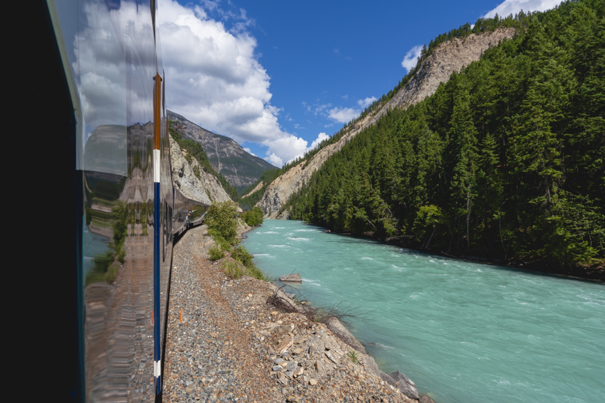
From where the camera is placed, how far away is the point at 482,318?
1032 cm

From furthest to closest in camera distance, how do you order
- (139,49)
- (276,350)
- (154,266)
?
1. (276,350)
2. (154,266)
3. (139,49)

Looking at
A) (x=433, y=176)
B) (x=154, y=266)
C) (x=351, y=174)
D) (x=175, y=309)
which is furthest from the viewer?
(x=351, y=174)

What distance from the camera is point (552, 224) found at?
18.0m

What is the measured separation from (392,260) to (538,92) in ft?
52.7

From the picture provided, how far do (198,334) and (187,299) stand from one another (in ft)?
7.53

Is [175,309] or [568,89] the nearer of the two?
[175,309]

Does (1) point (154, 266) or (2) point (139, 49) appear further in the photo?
(1) point (154, 266)

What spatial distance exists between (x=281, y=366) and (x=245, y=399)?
3.43 feet

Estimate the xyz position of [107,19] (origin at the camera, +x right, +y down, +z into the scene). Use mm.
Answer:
(-701, -655, 984)

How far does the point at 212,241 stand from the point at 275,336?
48.5ft

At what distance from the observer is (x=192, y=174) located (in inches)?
2169

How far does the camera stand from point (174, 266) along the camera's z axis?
11797mm

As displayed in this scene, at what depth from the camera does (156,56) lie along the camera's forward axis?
2.77 metres

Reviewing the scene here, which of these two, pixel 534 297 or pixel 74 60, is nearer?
pixel 74 60

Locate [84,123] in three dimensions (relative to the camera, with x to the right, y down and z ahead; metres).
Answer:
(-0.57, -0.20, 0.71)

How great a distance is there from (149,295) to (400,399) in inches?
199

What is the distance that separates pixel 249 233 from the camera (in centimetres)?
4159

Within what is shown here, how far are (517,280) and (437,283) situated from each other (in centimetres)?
518

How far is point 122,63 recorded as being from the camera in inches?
47.5

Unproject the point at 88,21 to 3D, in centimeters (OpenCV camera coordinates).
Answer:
(-60, -51, 77)

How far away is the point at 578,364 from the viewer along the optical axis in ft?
24.8

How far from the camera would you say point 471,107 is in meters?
30.4
